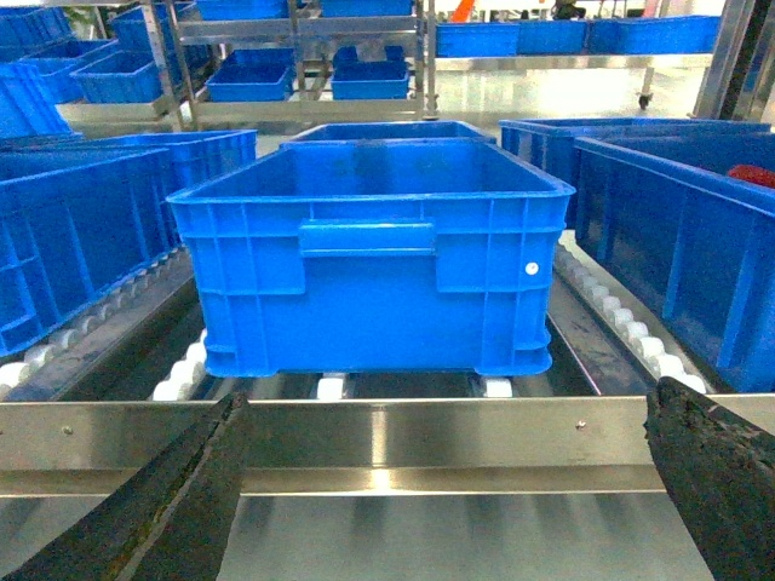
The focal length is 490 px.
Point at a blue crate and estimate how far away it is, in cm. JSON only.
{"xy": [407, 254], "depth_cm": 36.6}
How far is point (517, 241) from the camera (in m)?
0.376
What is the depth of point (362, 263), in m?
0.386
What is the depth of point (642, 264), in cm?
58.3
